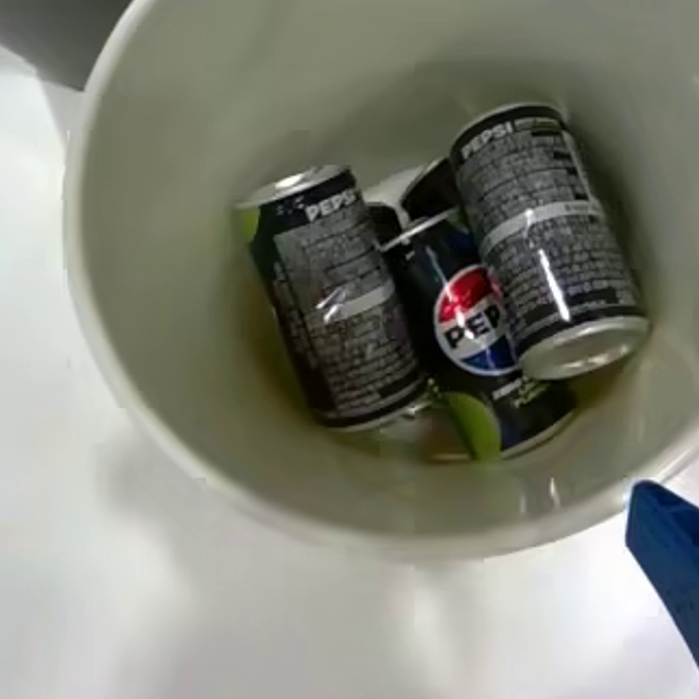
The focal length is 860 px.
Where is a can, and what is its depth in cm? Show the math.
Pixel: (565, 285)
Edge pixels: (497, 109), (594, 367)
Apparent size = √((594 − 497)² + (367 − 109)²) = 276 px
Real size ≈ 10.7 cm
Depth = focal length × real size / apparent size = 860 × 10.7 / 276 = 33.3 cm
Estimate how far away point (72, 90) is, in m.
0.522
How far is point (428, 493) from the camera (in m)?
0.284
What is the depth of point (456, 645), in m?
0.417
